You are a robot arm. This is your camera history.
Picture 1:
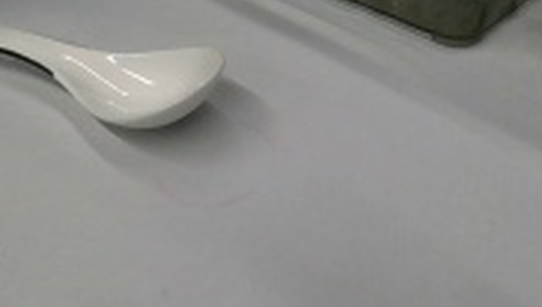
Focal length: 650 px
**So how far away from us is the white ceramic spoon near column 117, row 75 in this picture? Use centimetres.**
About 22.8 cm.

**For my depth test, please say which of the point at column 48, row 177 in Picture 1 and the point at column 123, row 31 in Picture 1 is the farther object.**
I think the point at column 123, row 31 in Picture 1.

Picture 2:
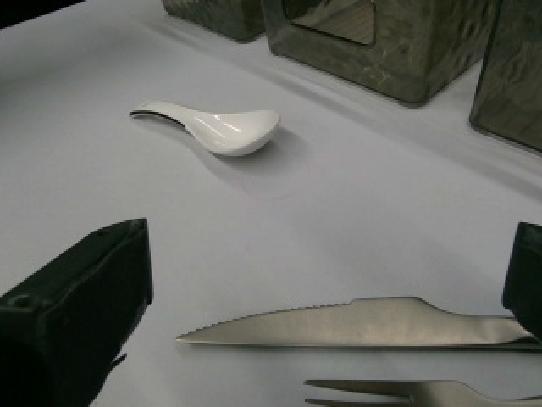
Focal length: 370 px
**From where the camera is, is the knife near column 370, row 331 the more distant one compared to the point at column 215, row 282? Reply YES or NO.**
NO

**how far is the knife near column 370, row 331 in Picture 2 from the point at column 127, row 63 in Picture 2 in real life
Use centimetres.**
Roughly 32.3 cm.

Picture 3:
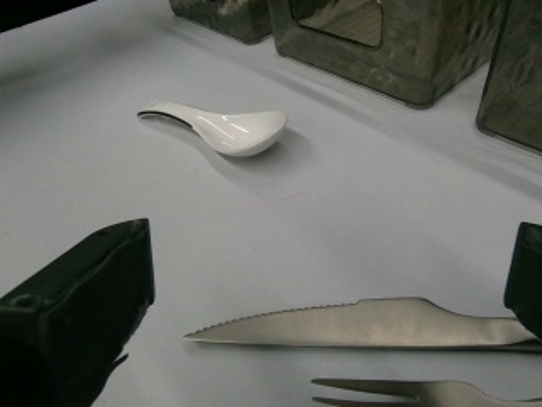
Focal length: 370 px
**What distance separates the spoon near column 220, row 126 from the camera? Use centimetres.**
It's about 23.4 cm away.

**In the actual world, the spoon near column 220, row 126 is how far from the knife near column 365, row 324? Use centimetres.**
About 14.9 cm, straight-line.

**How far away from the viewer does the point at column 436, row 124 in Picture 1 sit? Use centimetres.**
Roughly 21.3 cm.

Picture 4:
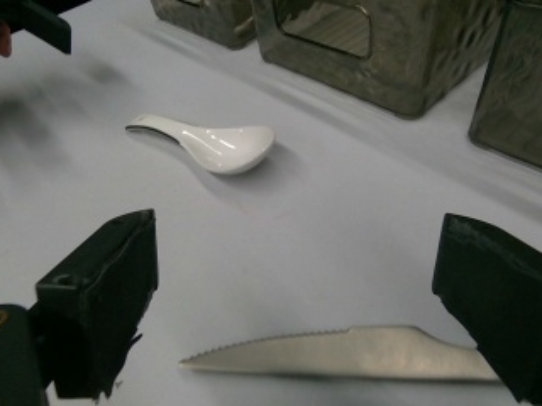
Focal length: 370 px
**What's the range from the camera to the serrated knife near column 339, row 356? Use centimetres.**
Maybe 14.7 cm.

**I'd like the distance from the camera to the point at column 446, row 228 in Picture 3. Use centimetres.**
Maybe 16.6 cm.

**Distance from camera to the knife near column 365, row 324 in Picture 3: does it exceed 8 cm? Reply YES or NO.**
YES

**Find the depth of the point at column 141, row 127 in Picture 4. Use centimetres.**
I'd estimate 26.3 cm.

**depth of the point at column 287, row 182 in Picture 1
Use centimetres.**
Roughly 19.9 cm from the viewpoint.

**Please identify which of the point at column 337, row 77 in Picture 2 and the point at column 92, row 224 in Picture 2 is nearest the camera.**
The point at column 92, row 224 in Picture 2 is the nearer one.

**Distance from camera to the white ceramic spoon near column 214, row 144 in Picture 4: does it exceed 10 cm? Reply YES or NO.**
YES

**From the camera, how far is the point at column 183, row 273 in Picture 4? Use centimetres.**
18.6 cm from the camera.

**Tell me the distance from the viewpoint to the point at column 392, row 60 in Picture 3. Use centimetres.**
That's 22.1 cm.

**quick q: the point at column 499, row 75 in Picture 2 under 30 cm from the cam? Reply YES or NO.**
YES

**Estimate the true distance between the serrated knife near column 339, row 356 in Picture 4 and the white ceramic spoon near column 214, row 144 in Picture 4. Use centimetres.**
About 14.3 cm, straight-line.

